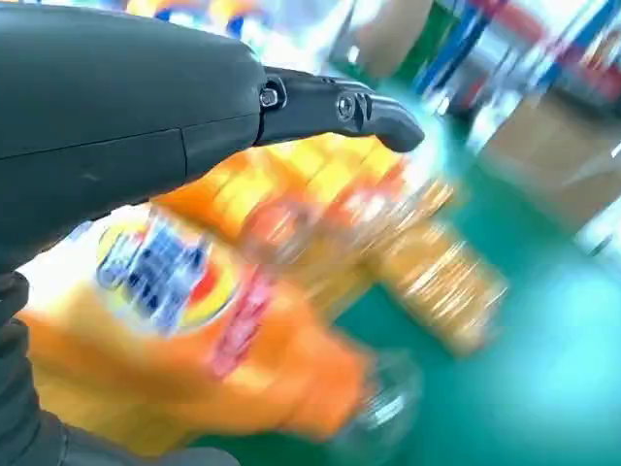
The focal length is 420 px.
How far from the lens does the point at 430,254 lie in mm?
432

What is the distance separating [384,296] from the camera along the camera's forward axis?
0.369m

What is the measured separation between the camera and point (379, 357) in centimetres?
31.8

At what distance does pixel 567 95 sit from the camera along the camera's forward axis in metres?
0.645

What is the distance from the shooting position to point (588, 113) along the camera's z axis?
25.02 inches

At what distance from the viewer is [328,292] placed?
0.342 meters

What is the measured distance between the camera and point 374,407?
0.936ft

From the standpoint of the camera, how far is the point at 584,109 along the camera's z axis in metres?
0.636

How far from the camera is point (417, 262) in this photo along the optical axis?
411mm

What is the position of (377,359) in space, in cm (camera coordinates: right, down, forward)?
(5.2, 9.7, 31.6)
